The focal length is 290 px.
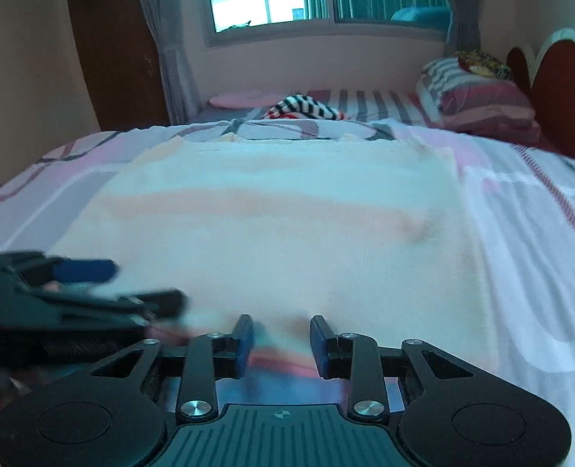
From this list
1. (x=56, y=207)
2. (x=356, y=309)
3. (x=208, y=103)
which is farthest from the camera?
(x=208, y=103)

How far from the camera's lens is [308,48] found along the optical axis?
154.9 centimetres

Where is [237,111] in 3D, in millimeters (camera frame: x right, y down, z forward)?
(-271, -676, 1504)

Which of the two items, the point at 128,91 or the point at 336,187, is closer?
the point at 336,187

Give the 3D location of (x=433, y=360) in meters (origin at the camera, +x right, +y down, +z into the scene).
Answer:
(0.045, 0.038, 0.076)

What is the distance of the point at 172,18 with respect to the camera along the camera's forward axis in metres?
1.416

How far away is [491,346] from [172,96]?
207.4 cm

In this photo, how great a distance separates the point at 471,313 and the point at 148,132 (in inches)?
23.20

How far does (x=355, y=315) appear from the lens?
0.161 metres

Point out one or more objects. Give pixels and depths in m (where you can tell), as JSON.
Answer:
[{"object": "red headboard", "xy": [559, 82]}, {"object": "bed", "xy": [538, 232]}, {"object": "striped cloth", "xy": [306, 108], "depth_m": 0.857}, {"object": "window", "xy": [303, 3]}, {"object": "wooden door", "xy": [117, 54], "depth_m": 1.629}]

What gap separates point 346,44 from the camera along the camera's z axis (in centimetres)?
148.9

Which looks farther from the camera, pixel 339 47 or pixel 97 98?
pixel 97 98

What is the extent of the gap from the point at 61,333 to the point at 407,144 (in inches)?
14.67

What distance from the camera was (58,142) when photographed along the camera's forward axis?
1.724m

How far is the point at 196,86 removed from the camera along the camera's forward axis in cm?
178.8

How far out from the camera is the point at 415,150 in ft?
1.038

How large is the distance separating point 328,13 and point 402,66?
55.8cm

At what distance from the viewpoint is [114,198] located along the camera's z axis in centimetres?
29.6
